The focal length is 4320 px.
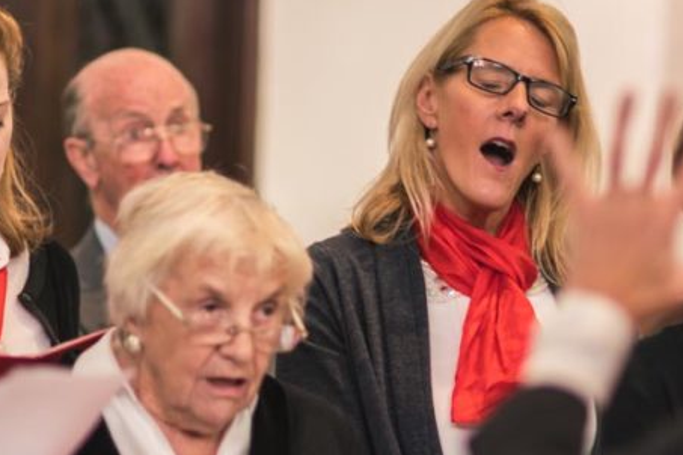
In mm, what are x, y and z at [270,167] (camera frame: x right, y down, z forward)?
(-211, -177, 12882)

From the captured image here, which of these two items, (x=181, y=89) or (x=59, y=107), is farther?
(x=59, y=107)

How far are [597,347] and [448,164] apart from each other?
132 inches

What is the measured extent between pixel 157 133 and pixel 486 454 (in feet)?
17.6

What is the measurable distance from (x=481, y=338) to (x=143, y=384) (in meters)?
1.19

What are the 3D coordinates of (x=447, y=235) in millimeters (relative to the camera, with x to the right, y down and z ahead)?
(172, 14, 7042)

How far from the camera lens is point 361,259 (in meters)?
6.91

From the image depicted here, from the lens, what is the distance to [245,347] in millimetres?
5619

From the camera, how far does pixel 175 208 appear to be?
5.75 meters

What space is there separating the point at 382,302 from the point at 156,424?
1172mm

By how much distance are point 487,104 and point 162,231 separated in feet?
4.79

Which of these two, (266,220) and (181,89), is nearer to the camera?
(266,220)

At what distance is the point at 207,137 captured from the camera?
12.7m

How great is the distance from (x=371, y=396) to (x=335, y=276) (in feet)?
0.93

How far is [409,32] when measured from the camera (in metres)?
13.2

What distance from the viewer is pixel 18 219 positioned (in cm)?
735

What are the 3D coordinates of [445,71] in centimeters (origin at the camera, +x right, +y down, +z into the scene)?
(17, -26, 720)

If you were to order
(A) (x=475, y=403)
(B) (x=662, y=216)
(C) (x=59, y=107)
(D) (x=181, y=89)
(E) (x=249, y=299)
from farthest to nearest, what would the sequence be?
(C) (x=59, y=107) → (D) (x=181, y=89) → (A) (x=475, y=403) → (E) (x=249, y=299) → (B) (x=662, y=216)

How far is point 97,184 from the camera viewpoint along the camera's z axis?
909 centimetres

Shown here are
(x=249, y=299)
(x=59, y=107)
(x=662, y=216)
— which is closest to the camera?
(x=662, y=216)

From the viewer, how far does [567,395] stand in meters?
3.75

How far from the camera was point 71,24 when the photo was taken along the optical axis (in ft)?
41.5

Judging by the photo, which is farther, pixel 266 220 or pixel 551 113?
pixel 551 113
